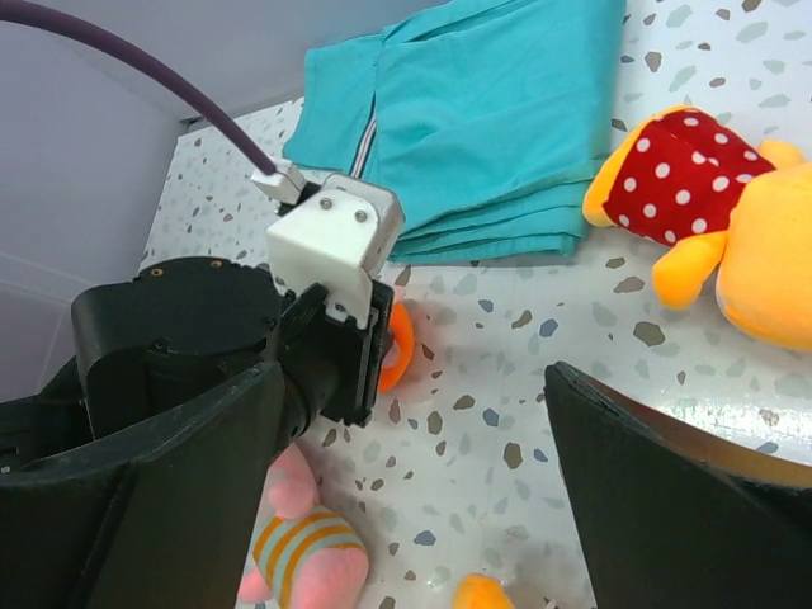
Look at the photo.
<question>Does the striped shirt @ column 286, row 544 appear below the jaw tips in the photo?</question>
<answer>Yes.</answer>
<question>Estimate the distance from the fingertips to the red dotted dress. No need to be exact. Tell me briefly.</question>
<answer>230 millimetres from the fingertips.</answer>
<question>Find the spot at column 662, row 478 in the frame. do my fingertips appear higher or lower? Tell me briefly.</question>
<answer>The fingertips are higher in the frame.</answer>
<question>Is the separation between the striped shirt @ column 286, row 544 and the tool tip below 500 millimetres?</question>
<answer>yes</answer>
